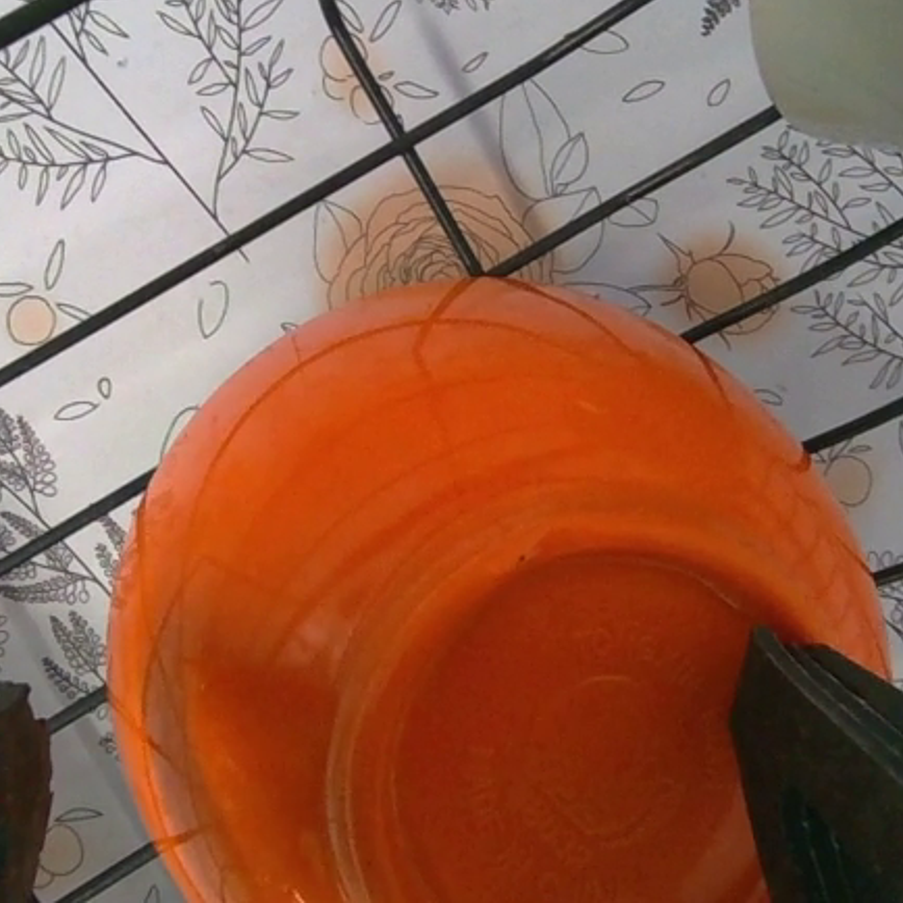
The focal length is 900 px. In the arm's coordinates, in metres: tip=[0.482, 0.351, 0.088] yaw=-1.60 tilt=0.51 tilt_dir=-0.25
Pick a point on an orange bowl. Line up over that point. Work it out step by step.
Orange bowl: at (483, 517)
Spot straight below the gripper: (392, 729)
Offset right in the image ~ 0.008 m
Offset up in the image ~ 0.022 m
Image right, in the arm's axes = (cos(yaw), sin(yaw)) = (cos(-1.60), sin(-1.60)) = (-0.029, -1.000)
Image up, in the arm's axes = (-sin(yaw), cos(yaw)) = (1.000, -0.029)
Move = offset right * image right + offset up * image up = 0.008 * (-0.029, -1.000) + 0.022 * (1.000, -0.029) = (0.022, -0.009) m
Goal = tip + move = (0.482, 0.351) + (0.022, -0.009) = (0.504, 0.342) m
Distance to move = sqrt(0.022**2 + (-0.009)**2) = 0.024 m
Already lined up (within 0.02 m)? 0.024 >= 0.02, so no
